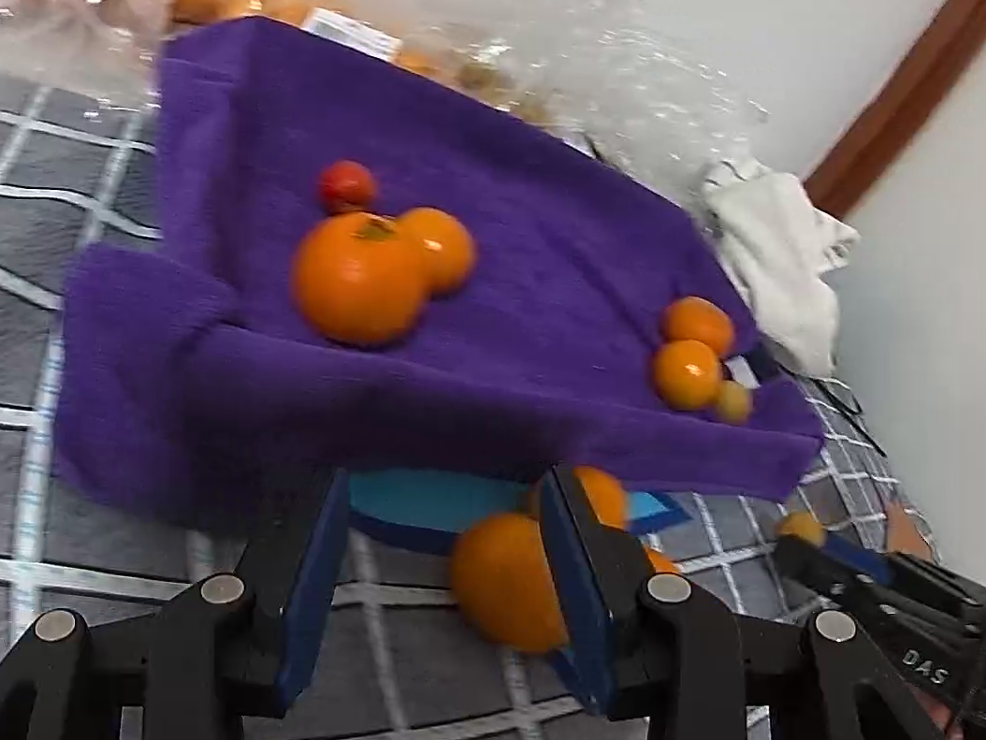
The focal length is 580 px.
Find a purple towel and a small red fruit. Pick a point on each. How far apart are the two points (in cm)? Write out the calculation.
Purple towel: pixel (196, 378), depth ≈ 11.1 cm
Small red fruit: pixel (347, 188), depth ≈ 21.2 cm
Gap across the image ≈ 6.6 cm
Depth gap = 21.2 - 11.1 = 10.1 cm
Straight-line distance = sqrt(gap across the image^2 + depth gap^2) = sqrt(6.6^2 + 10.1^2) = 12.1 cm
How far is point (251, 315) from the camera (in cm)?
16.3
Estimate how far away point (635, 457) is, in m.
0.196
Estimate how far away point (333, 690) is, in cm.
11.2
